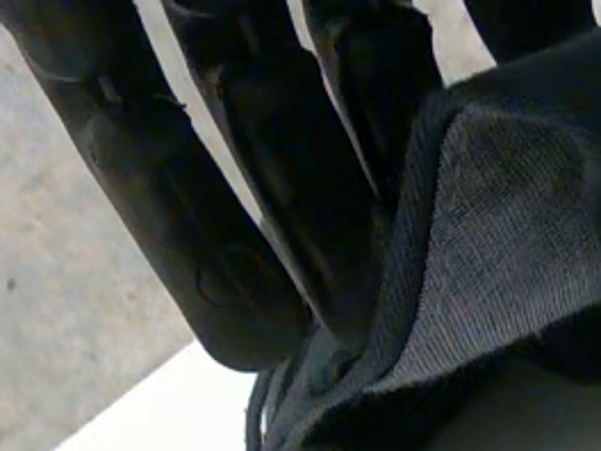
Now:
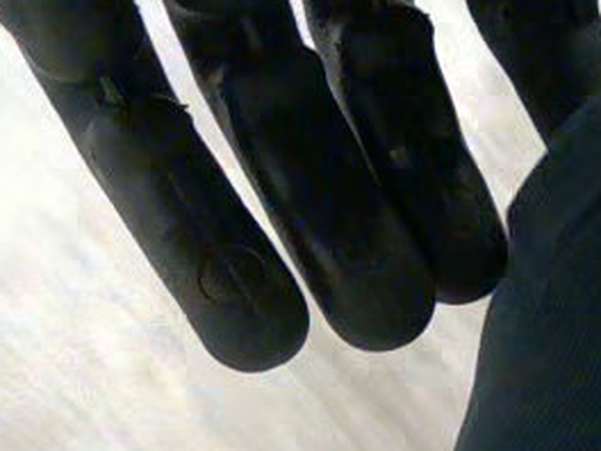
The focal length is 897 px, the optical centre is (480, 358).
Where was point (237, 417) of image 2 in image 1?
out of view
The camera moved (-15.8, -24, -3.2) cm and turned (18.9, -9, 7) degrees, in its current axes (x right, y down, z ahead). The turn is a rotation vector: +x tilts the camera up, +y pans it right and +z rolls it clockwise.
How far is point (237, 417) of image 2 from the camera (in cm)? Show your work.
Same point in image 1: out of view, so can't triangulate
Depth ≈ 65.4 cm
